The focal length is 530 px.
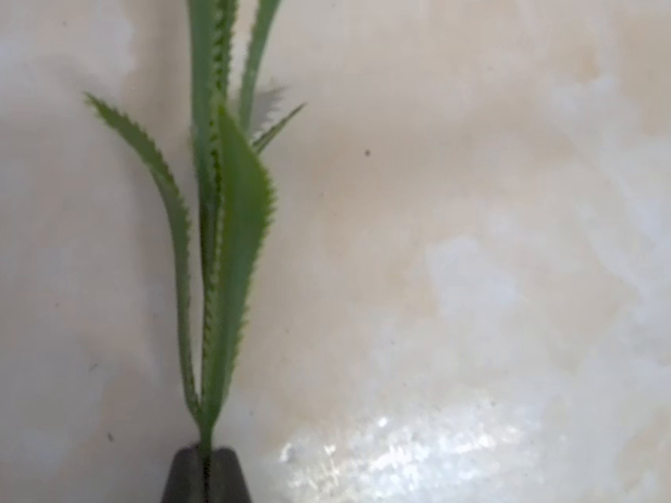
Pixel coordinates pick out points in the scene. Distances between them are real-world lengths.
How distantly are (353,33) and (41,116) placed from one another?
58 millimetres

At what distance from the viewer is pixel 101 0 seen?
0.081 metres

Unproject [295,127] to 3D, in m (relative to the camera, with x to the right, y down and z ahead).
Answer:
(-0.008, -0.021, 0.097)

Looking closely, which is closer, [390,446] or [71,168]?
[71,168]

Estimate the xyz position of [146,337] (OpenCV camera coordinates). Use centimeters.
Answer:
(-3.4, 1.4, 9.3)

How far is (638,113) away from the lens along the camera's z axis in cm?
12.3

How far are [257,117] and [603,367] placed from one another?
8.6 centimetres

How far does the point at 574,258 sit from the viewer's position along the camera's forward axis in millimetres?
122

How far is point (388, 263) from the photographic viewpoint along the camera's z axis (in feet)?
0.354

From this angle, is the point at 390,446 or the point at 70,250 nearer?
the point at 70,250

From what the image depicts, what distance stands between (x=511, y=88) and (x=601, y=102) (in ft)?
0.065

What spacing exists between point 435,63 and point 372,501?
79 mm

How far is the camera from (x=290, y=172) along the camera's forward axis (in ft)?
0.322

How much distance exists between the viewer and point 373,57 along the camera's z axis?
0.101 meters

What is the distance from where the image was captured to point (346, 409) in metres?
0.109

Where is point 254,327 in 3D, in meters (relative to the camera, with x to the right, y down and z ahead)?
(-0.016, 0.013, 0.100)

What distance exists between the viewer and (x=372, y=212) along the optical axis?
105mm

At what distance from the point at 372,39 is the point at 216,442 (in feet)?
0.248

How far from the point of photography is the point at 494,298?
11.7 cm

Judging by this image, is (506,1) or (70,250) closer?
(70,250)

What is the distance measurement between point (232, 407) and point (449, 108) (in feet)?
0.219
